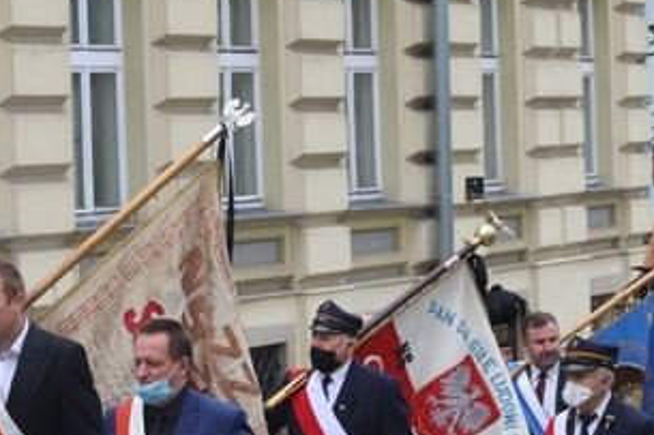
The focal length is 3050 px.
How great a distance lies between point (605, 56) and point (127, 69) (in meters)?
10.2

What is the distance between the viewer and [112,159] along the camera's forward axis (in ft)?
70.4

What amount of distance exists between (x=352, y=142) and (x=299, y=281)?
6.57 ft

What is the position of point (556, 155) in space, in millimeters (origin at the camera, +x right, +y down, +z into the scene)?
(2165, -588, 28729)

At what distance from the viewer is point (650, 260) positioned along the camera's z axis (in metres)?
18.4

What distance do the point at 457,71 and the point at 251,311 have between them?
4.30 metres

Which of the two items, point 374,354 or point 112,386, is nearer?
point 112,386

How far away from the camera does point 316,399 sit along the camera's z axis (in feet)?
43.6

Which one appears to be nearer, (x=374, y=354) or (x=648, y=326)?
(x=374, y=354)

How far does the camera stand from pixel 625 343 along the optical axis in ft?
56.9

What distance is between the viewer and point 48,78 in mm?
20032

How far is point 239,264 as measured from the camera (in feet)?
74.3

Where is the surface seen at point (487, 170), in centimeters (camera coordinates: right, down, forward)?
(146, -43, 2765)

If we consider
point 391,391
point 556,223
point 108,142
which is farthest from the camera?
point 556,223

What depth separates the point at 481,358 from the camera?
49.1 feet

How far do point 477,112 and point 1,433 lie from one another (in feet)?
51.9

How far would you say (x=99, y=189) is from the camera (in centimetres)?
2142

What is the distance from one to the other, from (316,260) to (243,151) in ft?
3.46

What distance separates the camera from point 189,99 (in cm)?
2178

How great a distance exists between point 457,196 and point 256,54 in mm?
3451

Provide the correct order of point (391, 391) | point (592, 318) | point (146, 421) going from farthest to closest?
point (592, 318)
point (391, 391)
point (146, 421)

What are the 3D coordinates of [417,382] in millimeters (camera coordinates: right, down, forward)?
(440, 807, 14882)
